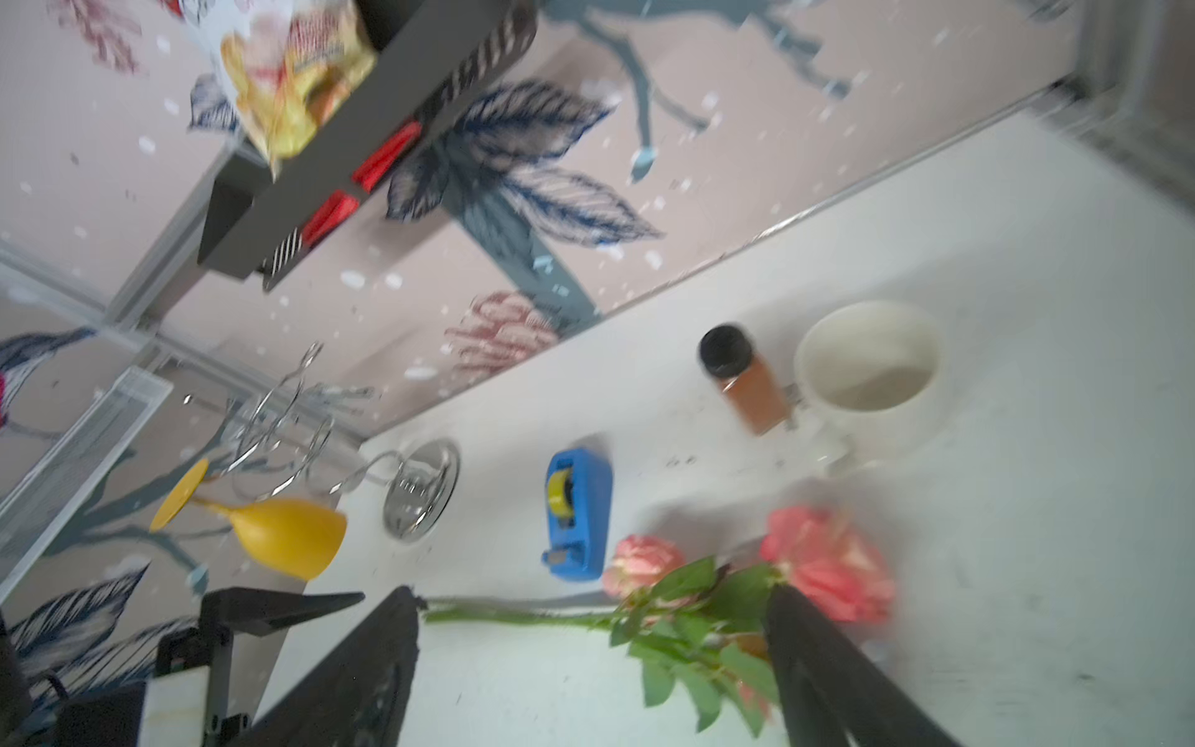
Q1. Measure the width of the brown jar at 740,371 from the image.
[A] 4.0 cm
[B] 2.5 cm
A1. A

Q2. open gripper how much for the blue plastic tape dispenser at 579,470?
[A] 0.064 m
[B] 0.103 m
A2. A

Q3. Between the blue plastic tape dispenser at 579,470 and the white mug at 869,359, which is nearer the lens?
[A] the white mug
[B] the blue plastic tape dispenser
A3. A

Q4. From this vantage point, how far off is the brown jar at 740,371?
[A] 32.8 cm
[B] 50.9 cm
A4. A

